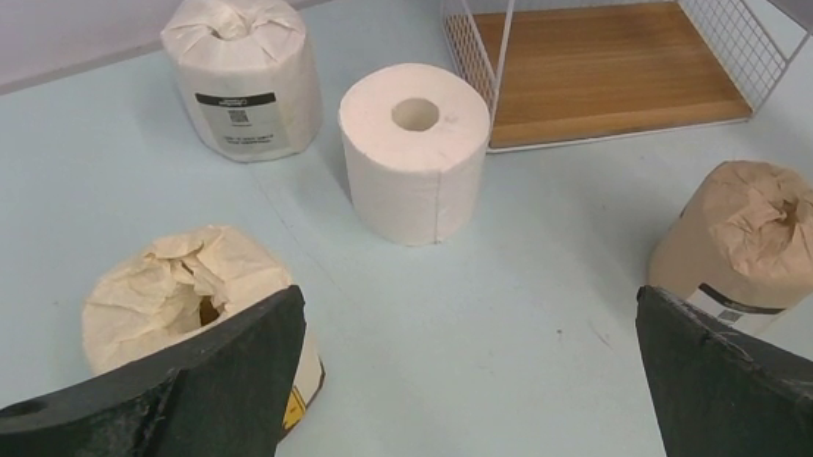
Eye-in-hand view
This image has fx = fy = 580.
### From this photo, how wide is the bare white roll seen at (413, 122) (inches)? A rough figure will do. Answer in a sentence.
The width across the bare white roll seen at (413, 122) works out to 4 in.

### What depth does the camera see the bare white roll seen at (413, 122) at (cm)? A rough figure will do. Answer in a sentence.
The range from the camera to the bare white roll seen at (413, 122) is 45 cm.

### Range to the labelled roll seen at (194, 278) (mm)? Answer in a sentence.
The estimated depth of the labelled roll seen at (194, 278) from the camera is 324 mm.

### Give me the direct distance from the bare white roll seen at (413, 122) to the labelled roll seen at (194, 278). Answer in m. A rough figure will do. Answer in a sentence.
Measured point to point, the bare white roll seen at (413, 122) and the labelled roll seen at (194, 278) are 0.20 m apart.

